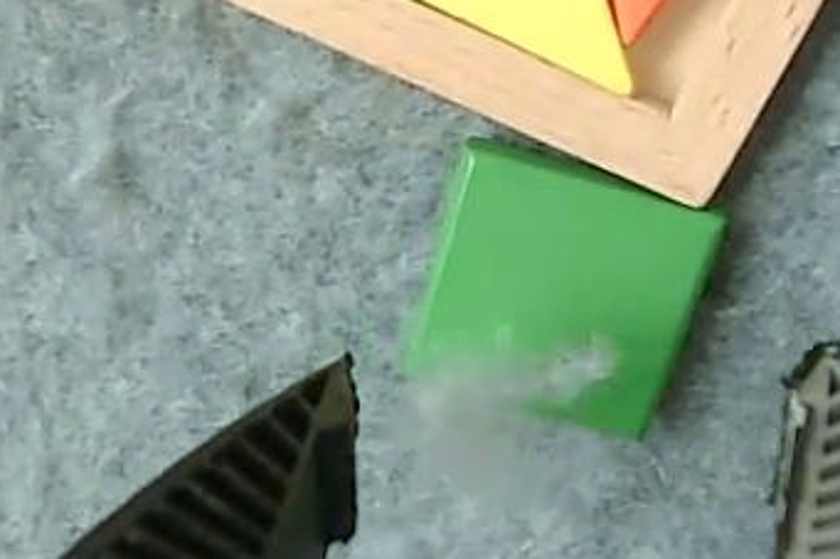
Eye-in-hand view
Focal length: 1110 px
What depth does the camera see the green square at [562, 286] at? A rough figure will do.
15 cm
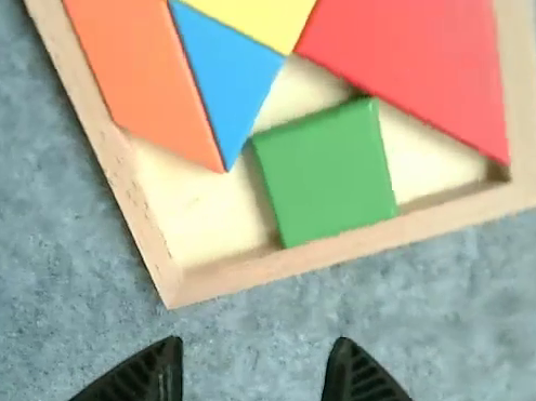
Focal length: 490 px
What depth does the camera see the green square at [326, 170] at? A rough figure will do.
14 cm
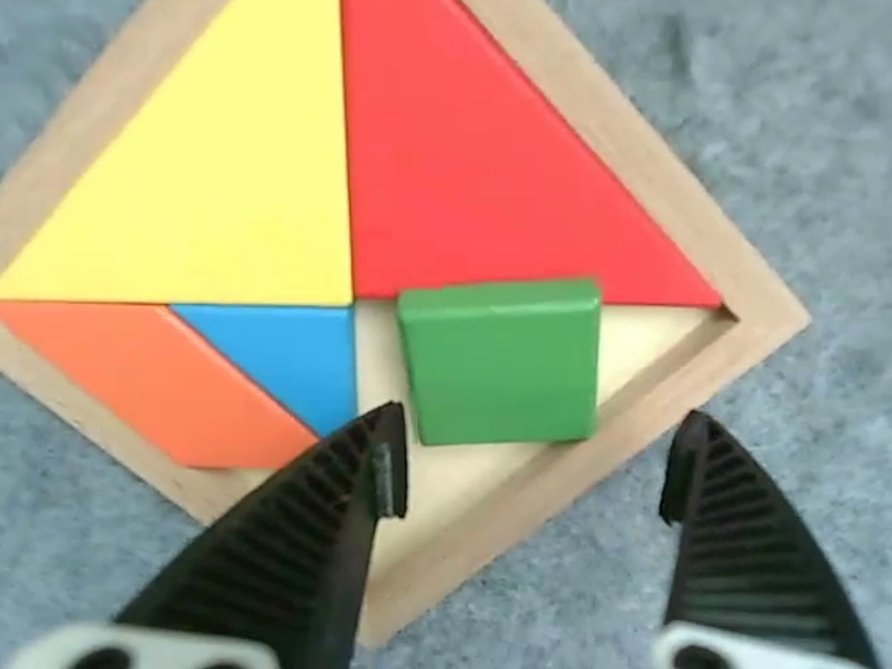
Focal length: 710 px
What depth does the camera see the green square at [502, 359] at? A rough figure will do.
13 cm
